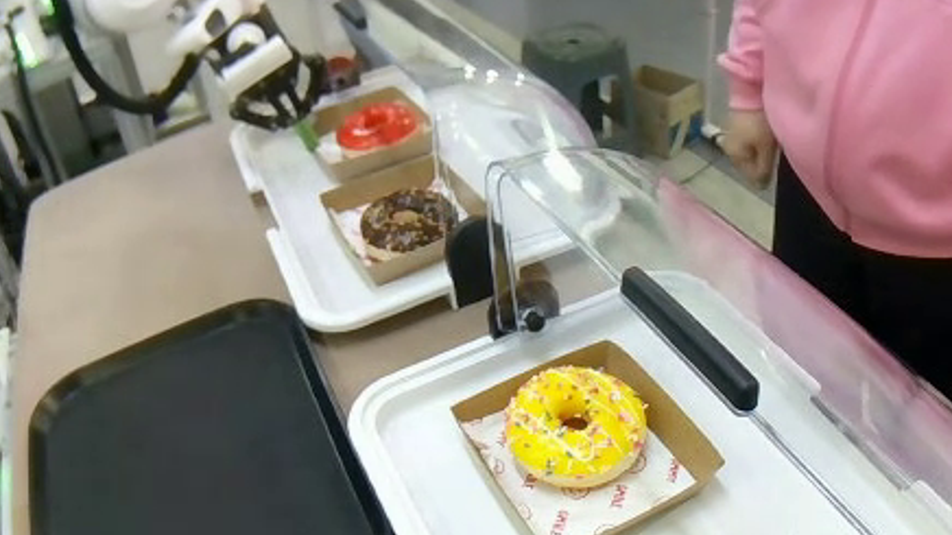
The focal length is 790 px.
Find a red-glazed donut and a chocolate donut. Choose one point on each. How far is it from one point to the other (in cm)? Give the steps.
Red-glazed donut: pixel (385, 123), depth: about 85.1 cm
Chocolate donut: pixel (409, 219), depth: about 71.8 cm
Gap in the image plane: about 14.6 cm
Depth gap = 85.1 - 71.8 = 13.3 cm
Total distance = sqrt(gap in the image plane^2 + depth gap^2) = sqrt(14.6^2 + 13.3^2) = 19.7 cm
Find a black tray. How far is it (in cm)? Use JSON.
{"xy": [195, 472], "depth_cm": 54.5}
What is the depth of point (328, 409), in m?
0.581
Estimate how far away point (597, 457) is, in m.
0.501
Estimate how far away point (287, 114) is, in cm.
83.8
